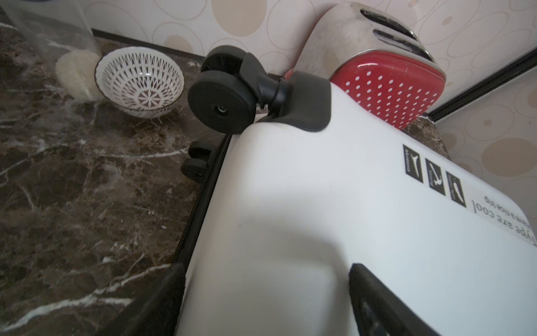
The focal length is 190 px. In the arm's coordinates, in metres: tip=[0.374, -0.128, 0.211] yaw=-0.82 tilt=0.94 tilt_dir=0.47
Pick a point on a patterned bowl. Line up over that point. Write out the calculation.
Patterned bowl: at (139, 84)
Where the gripper would land: (266, 274)
Error right in the image ≈ -0.155 m
Error up in the image ≈ 0.255 m
Image right, in the arm's axes = (cos(yaw), sin(yaw)) = (cos(-0.82), sin(-0.82)) = (0.682, -0.731)
Image up, in the arm's axes = (-sin(yaw), cos(yaw)) = (0.731, 0.682)
Move = error right × image right + error up × image up = -0.155 × (0.682, -0.731) + 0.255 × (0.731, 0.682) = (0.081, 0.287) m
New position = tip + move = (0.374, -0.128) + (0.081, 0.287) = (0.455, 0.159) m
Length of the move = √(0.081² + 0.287²) = 0.298 m
Already lined up (within 0.02 m)? 0.298 ≥ 0.02, so no
